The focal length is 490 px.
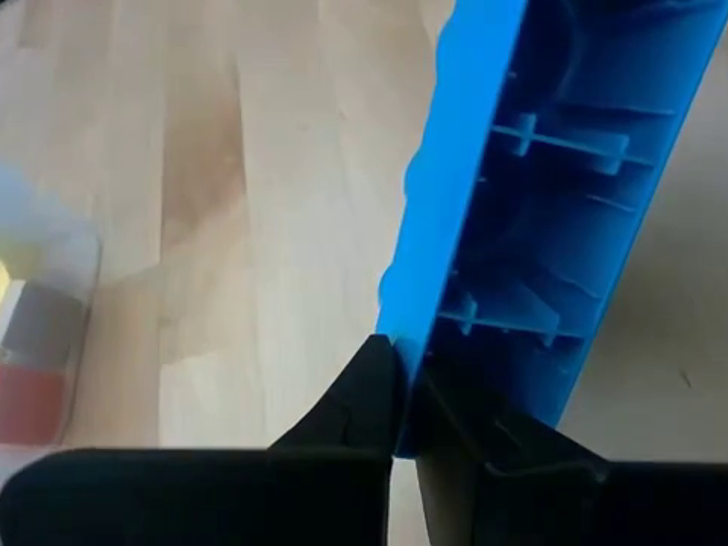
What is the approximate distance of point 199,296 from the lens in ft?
0.683

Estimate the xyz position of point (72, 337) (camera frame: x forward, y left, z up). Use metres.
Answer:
(0.217, 0.133, -0.029)

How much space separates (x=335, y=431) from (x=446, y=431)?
0.056ft

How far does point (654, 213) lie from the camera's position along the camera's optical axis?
156 millimetres

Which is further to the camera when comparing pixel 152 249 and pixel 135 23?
pixel 135 23

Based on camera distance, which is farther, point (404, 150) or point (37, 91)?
point (37, 91)

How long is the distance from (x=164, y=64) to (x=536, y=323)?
28.5 centimetres

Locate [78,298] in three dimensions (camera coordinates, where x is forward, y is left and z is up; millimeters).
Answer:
(223, 134, -12)

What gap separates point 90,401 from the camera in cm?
20.7

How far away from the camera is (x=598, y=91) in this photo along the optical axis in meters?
0.092

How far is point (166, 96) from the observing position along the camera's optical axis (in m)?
0.275

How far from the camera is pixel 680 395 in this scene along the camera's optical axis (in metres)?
0.135

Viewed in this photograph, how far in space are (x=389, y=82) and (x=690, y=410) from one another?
0.544ft

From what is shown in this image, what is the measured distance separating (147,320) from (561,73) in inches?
7.36

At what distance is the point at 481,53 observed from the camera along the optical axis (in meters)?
0.082

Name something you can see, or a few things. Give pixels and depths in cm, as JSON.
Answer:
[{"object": "blue brick", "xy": [543, 197], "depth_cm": 9.9}]

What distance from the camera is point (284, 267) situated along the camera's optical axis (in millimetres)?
198

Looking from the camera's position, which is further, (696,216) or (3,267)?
(3,267)
